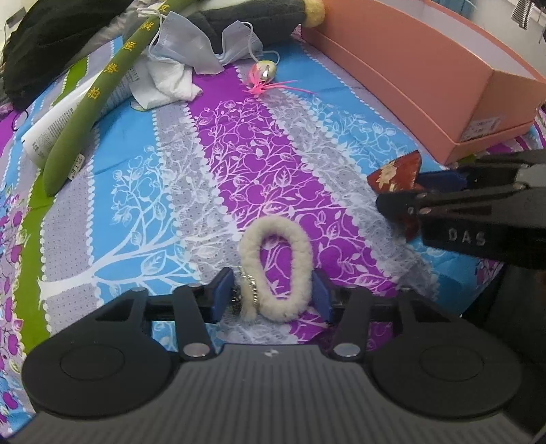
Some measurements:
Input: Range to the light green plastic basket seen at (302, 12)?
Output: I can't find the light green plastic basket in this picture.
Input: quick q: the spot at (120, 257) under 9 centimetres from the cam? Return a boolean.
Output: false
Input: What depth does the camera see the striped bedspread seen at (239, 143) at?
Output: About 23.1 centimetres from the camera.
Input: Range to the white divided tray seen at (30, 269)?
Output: I'd need a view that shows the white divided tray, and this one doesn't.
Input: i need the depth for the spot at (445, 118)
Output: I'd say 19.3 centimetres.
